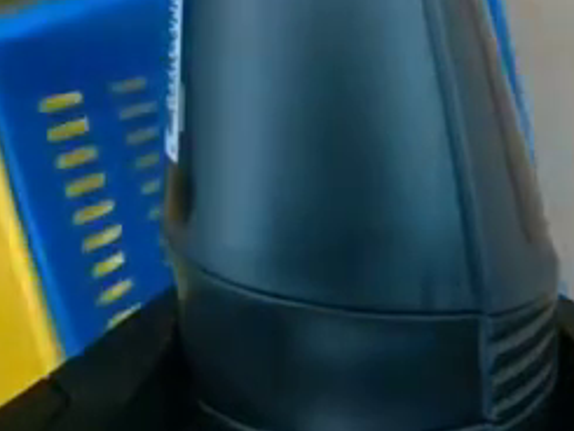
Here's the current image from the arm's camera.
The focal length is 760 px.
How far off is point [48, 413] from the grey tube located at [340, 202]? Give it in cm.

Around 3.2 centimetres.

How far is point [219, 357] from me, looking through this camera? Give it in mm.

Around 81 millimetres.

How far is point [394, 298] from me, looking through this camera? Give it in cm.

Around 7.3 centimetres.

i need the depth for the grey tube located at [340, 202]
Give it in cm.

Around 7.2 centimetres.

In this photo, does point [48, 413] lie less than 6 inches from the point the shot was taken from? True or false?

True.

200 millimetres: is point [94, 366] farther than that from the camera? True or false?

False.

